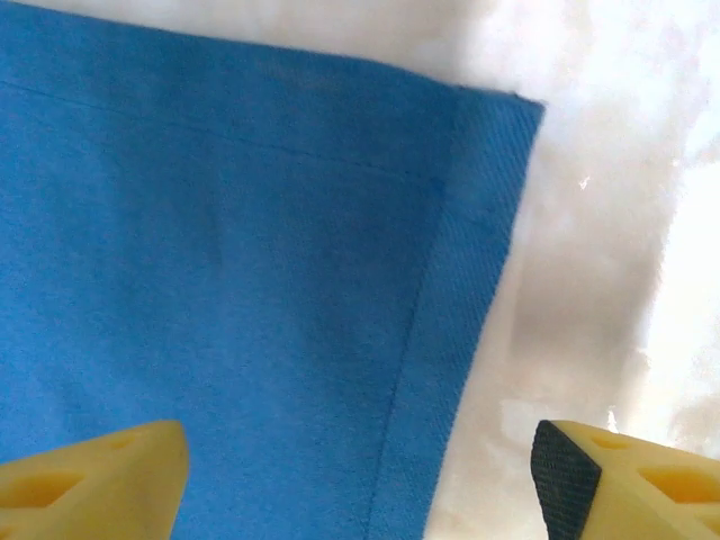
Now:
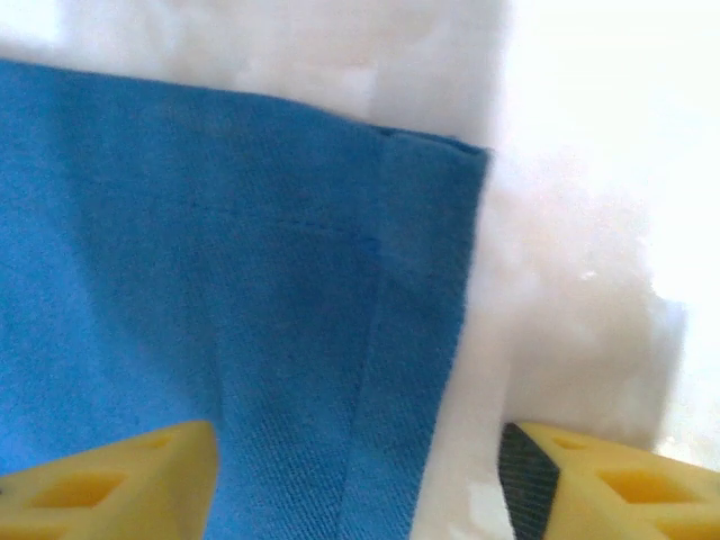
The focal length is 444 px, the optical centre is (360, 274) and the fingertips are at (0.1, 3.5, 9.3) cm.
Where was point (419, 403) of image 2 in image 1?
[466, 322]
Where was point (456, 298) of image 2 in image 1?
[505, 230]
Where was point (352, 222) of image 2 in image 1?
[421, 165]
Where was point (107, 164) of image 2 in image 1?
[207, 115]
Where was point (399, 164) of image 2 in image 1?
[468, 114]
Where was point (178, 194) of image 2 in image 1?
[272, 139]
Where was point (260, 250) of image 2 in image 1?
[336, 189]
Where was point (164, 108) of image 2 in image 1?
[265, 67]
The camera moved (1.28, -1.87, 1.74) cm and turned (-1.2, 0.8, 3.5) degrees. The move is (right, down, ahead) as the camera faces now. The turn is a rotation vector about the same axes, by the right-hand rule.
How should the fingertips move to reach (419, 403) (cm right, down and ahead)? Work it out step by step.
Same point in image 1: (466, 322)
Lens distortion: small
Without the rotation = (466, 322) rotated by (1.2, -0.8, -3.5) degrees = (462, 306)
Parallax in y = 306 − 403 = -97 px
Pixels from centre = 306 − 274 = 32 px
Depth = (focal length × move down − pixels from centre × move ahead) ÷ parallax = (444 × (-1.87) − 32 × 1.74) ÷ (-97) = (-830.28 − 55.68) ÷ (-97) = -885.96 ÷ (-97) = 9.1 cm
Right of the camera = (x − centre x) × depth ÷ focal length = (419 − 360) × 9.1 ÷ 444 = 1.2 cm
Down from the camera = (y − centre y) × depth ÷ focal length = (403 − 274) × 9.1 ÷ 444 = 2.6 cm
From the fingertips = (right, down, depth) − fingertips = (1.2, 2.6, 9.1) − (0.1, 3.5, 9.3) = (1.1, -0.9, -0.2) cm
Between the fingers? yes
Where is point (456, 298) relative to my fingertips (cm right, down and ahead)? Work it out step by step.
Same point in image 1: (505, 230)
Lens distortion: small
Without the rotation = (505, 230) rotated by (1.2, -0.8, -3.5) degrees = (495, 212)
Parallax in y = 212 − 298 = -86 px
Pixels from centre = 212 − 274 = -62 px
Depth = (focal length × move down − pixels from centre × move ahead) ÷ parallax = (444 × (-1.87) − (-62) × 1.74) ÷ (-86) = (-830.28 − (-107.88)) ÷ (-86) = -722.4 ÷ (-86) = 8.4 cm
Right of the camera = (x − centre x) × depth ÷ focal length = (456 − 360) × 8.4 ÷ 444 = 1.8 cm
Down from the camera = (y − centre y) × depth ÷ focal length = (298 − 274) × 8.4 ÷ 444 = 0.5 cm
From the fingertips = (right, down, depth) − fingertips = (1.8, 0.5, 8.4) − (0.1, 3.5, 9.3) = (1.7, -3.0, -0.9) cm
Between the fingers? no
